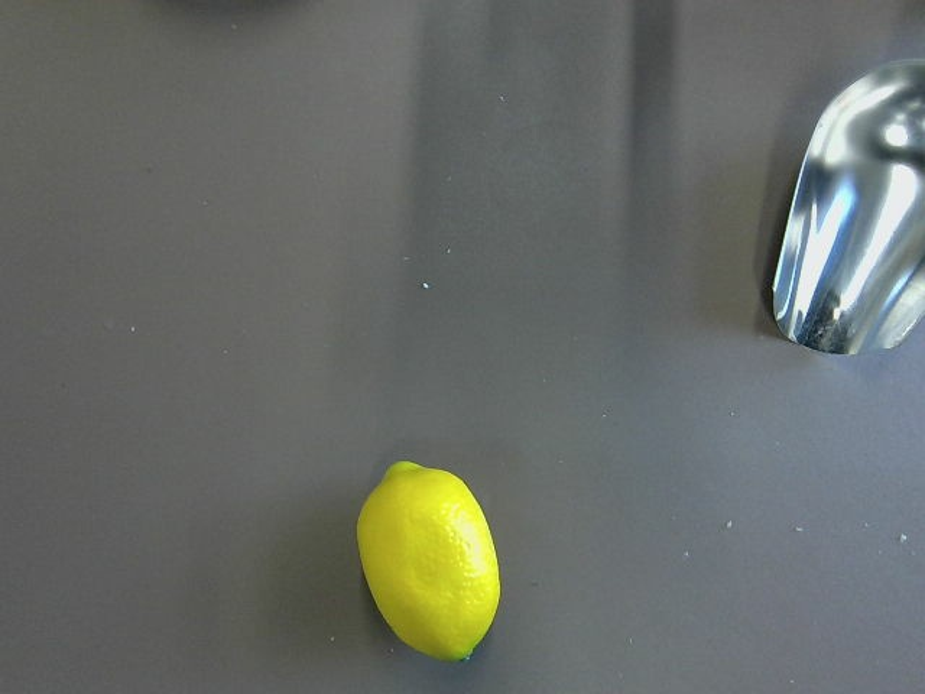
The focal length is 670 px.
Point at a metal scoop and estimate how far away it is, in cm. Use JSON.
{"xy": [849, 281], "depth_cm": 34.1}
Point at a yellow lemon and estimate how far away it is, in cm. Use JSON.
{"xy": [428, 560], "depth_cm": 29.2}
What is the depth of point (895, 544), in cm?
34.0
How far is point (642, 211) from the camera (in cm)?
37.4
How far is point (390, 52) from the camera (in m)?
0.396
